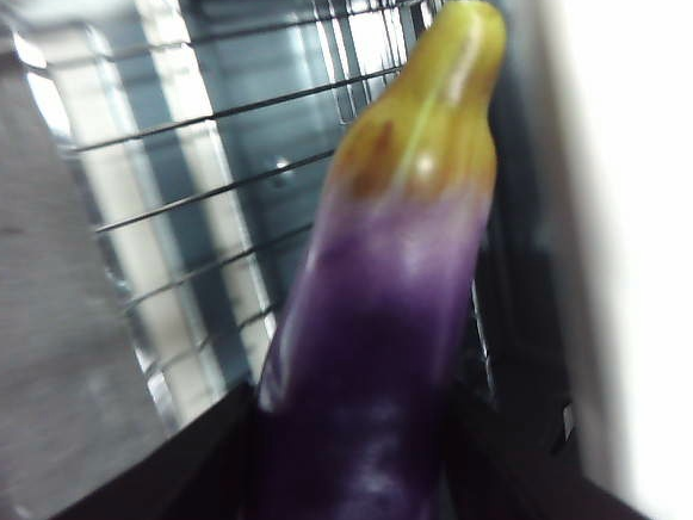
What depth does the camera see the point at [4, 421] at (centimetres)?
Approximately 20.8 cm.
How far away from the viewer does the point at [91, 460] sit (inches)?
Approximately 9.1 in.
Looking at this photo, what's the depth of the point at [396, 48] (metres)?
It's roughly 0.290 m from the lens.
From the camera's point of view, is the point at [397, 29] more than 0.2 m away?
yes
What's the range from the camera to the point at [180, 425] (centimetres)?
Estimated at 25.7 cm.
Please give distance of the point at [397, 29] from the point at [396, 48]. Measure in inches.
Close to 0.4 in.
